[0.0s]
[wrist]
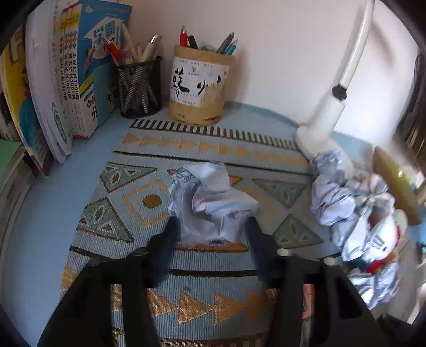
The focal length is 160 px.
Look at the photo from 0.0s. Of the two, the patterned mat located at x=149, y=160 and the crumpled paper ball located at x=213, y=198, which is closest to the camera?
crumpled paper ball
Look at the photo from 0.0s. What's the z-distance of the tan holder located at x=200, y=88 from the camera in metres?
0.202
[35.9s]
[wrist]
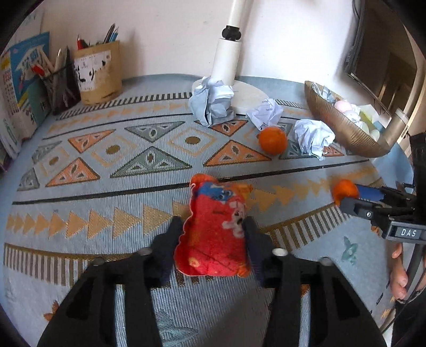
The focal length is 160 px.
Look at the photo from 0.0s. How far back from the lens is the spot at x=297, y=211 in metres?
0.170
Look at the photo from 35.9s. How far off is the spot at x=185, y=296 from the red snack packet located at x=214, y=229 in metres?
0.056
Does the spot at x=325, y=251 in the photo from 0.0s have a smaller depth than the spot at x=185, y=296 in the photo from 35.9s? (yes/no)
No
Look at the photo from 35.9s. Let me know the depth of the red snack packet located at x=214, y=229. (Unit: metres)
0.102
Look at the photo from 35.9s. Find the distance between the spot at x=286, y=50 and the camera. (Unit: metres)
0.302
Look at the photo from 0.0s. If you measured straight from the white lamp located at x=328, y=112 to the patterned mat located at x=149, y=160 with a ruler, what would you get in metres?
0.317
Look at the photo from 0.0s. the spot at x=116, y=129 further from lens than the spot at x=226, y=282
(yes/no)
Yes
